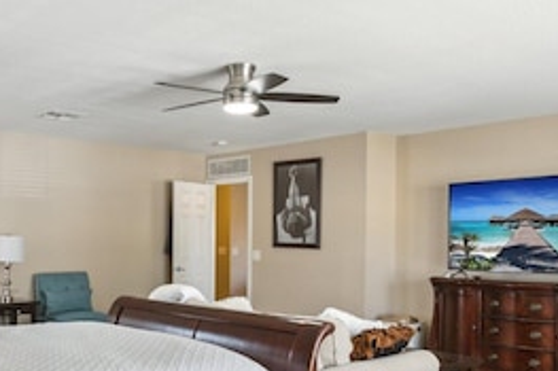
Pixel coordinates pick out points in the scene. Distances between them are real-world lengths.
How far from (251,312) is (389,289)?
4286 millimetres

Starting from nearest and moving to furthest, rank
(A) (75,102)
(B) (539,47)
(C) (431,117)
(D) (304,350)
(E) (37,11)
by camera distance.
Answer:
(D) (304,350) → (E) (37,11) → (B) (539,47) → (A) (75,102) → (C) (431,117)

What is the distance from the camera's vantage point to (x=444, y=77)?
188 inches

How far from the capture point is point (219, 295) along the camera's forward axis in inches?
352

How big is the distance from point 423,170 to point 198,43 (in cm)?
381

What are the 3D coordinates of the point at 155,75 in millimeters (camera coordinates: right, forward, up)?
(-866, 4511, 753)

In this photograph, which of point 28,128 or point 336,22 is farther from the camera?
point 28,128

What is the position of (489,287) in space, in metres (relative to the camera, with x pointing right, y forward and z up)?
(1.79, 5.95, -0.91)

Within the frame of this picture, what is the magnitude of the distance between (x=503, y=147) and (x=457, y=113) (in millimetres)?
740

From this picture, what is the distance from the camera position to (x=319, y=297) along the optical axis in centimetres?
719

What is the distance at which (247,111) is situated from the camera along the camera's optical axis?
4.39m

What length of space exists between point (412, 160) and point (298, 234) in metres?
1.45

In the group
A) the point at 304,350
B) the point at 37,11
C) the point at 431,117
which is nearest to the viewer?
the point at 304,350

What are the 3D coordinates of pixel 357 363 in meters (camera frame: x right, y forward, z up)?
(0.35, 3.04, -0.83)

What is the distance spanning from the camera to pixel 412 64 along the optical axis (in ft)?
14.6

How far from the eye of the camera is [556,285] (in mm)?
5585

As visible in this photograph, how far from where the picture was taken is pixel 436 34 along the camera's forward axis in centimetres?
386

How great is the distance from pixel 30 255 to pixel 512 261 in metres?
4.77

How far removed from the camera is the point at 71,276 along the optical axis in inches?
264

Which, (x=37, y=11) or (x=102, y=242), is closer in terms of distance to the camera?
(x=37, y=11)

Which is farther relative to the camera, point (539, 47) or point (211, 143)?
point (211, 143)

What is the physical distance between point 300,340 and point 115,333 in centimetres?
88

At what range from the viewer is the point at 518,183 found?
6.16 meters
